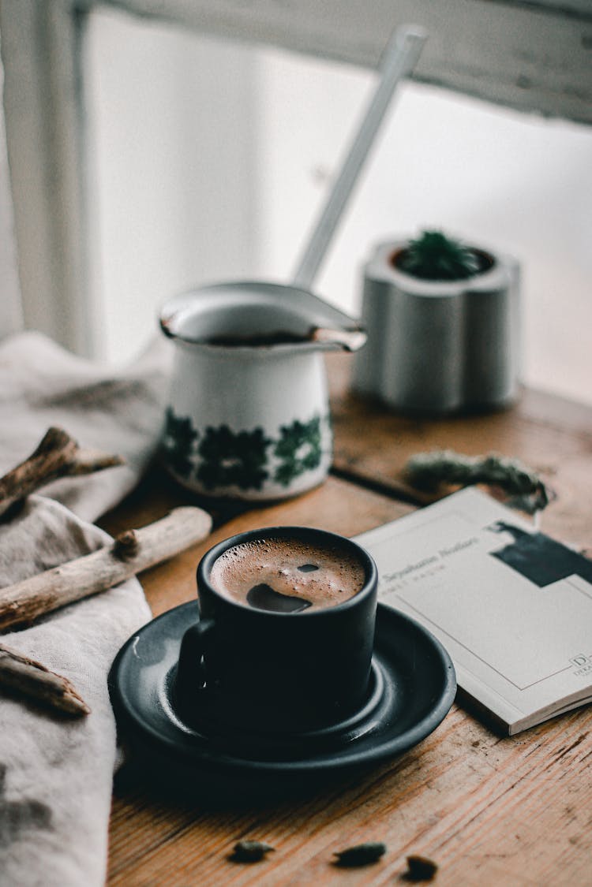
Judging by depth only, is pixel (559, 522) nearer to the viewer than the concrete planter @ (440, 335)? yes
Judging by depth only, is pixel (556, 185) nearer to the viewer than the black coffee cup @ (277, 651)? no
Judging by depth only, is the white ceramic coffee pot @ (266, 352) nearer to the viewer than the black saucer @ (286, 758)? no
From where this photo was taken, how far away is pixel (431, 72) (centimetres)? about 85.9 cm
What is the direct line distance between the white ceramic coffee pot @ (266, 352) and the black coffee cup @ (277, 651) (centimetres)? about 18.4 cm
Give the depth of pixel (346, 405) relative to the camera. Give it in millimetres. about 749 mm
